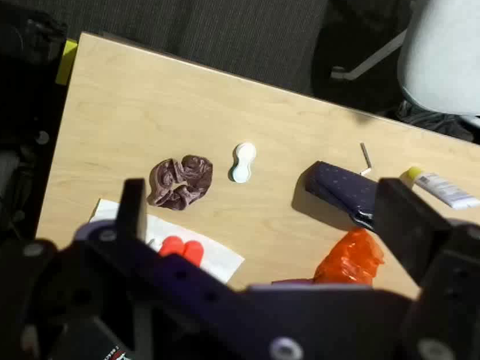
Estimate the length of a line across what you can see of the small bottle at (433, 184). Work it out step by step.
True size ≈ 12.3 cm
Opposite edges: (408, 169), (471, 207)
Apparent size = √((471 − 408)² + (207 − 169)²) = 74 px
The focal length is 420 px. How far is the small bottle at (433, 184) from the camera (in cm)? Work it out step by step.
Distance = focal length × true size ÷ apparent size = 420 × 12.3 ÷ 74 = 69.8 cm
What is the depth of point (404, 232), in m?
0.140
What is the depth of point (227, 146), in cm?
66.6
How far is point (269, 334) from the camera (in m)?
0.073
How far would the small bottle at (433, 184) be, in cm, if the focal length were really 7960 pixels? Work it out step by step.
Distance = focal length × true size ÷ apparent size = 7960 × 12.3 ÷ 74 = 1323.1 cm
